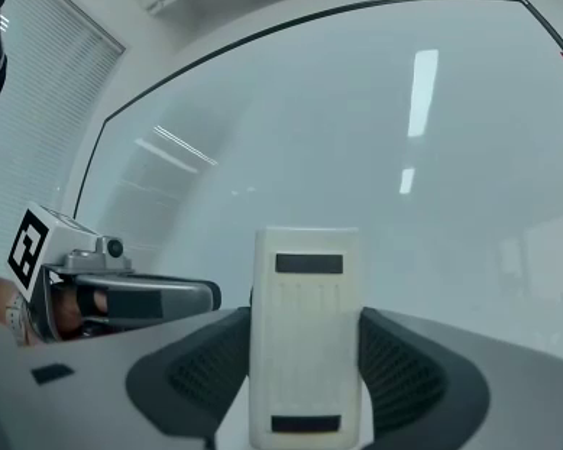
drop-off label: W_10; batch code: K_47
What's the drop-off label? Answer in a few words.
W_10
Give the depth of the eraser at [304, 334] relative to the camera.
10.4 cm
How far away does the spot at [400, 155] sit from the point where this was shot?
20.8 cm
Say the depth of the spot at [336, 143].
24.2 cm
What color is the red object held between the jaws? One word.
White
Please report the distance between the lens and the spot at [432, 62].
20.2 cm
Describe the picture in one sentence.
A gripper holds a white rectangular object with two dark strips in front of a large whiteboard, with another gripper-like device bearing a black-and-white marker at the left.
